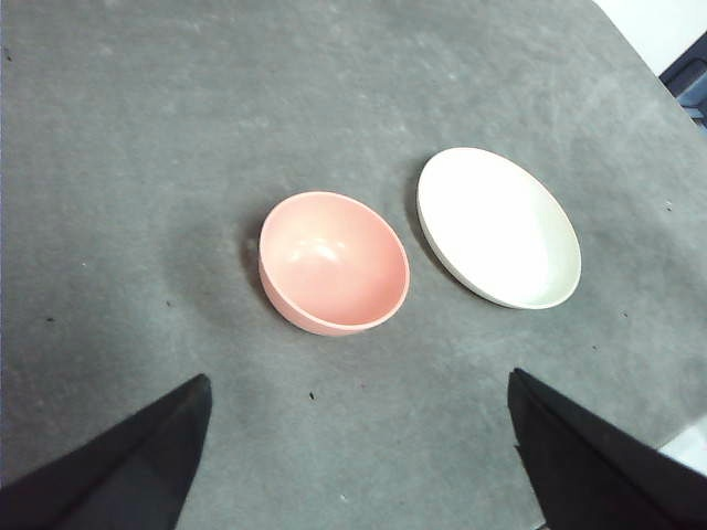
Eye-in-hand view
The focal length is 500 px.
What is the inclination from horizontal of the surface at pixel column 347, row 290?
~26°.
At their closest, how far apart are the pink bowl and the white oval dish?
~6.4cm.
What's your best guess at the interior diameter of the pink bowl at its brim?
~11.6cm.
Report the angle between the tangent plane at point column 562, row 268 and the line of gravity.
~62°.
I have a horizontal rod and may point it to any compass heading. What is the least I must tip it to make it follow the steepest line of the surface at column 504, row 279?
~5°.
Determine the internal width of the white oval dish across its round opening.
~18.6cm.
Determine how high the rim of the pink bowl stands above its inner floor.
~5.1cm.
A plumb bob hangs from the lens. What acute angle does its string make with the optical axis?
~39°.
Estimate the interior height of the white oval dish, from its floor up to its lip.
~2.1cm.
